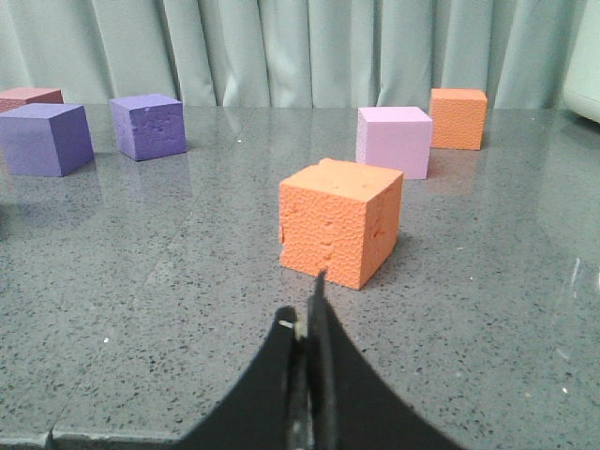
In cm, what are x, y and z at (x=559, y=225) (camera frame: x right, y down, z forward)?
(20.6, 0.9, 36.5)

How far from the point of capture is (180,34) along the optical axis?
28.21 inches

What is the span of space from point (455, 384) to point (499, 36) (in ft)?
2.114

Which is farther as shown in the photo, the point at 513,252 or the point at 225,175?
the point at 225,175

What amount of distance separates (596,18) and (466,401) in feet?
1.947

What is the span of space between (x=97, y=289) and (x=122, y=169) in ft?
0.741

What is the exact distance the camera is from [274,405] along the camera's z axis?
0.072m

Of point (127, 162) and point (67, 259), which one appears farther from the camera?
point (127, 162)

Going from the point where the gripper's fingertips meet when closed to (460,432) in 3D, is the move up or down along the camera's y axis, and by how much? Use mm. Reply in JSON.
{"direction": "down", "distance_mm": 58}

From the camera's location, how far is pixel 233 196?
42.1 cm

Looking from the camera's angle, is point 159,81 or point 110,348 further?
point 159,81

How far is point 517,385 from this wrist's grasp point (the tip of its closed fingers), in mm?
148

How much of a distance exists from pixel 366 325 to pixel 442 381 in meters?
0.050

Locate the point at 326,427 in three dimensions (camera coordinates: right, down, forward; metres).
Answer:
(0.004, 0.031, 0.068)

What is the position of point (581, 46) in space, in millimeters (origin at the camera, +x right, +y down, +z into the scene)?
(381, -224, 622)

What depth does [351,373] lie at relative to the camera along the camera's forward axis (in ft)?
0.267

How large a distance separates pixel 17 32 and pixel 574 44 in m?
0.857

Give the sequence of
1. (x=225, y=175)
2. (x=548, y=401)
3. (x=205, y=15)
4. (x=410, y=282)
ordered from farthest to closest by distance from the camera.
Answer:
(x=205, y=15), (x=225, y=175), (x=410, y=282), (x=548, y=401)

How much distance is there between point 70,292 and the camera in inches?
11.21

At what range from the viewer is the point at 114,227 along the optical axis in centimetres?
36.4

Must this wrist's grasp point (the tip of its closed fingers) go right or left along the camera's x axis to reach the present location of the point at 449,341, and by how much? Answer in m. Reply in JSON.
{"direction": "right", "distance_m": 0.076}

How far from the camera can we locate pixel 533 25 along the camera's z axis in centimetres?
68.5

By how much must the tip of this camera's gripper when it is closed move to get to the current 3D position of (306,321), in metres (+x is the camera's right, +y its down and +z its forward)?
(-0.001, -0.006, -0.005)

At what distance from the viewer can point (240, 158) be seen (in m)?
0.518

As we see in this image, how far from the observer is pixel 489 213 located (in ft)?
1.264

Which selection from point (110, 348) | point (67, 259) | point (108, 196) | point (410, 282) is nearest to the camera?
point (110, 348)

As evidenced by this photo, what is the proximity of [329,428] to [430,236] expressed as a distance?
0.979 feet
